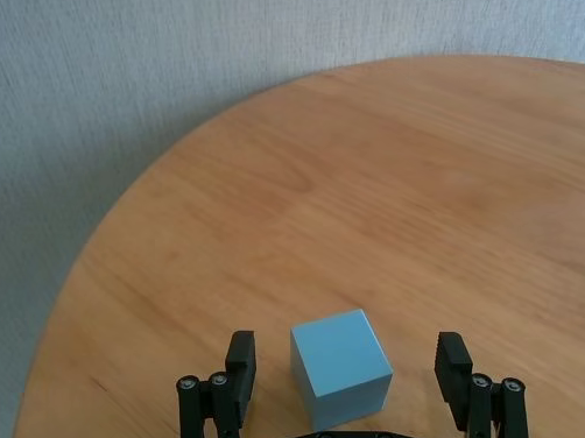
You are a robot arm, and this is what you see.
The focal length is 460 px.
So how far is the spot at (x=154, y=28) from the block at (x=340, y=366)? A rough figure will do. 29 cm or so.
Who is nearer to the camera, the block at (x=340, y=366) or the spot at (x=32, y=29)? The block at (x=340, y=366), it seems.
Camera-wise, the spot at (x=268, y=379) or the spot at (x=117, y=281), which is closer? The spot at (x=268, y=379) is nearer the lens.
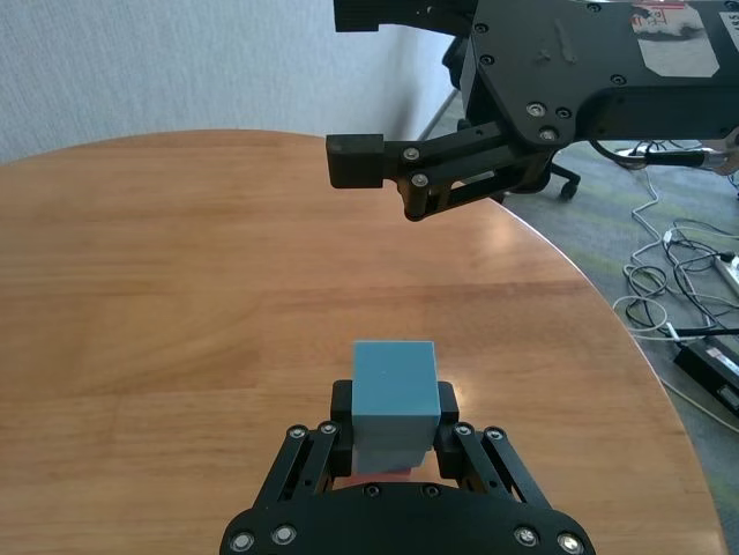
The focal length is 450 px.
So how far is the spot at (x=228, y=94) from the top blue cube at (x=395, y=386)? A rough figure will do. 68 cm or so.
Who is nearer to the camera, the power strip at (x=730, y=272) or the top blue cube at (x=395, y=386)? The top blue cube, it seems.
Camera-wise, the spot at (x=291, y=208) or the spot at (x=495, y=317), which is closer? The spot at (x=495, y=317) is nearer the lens.
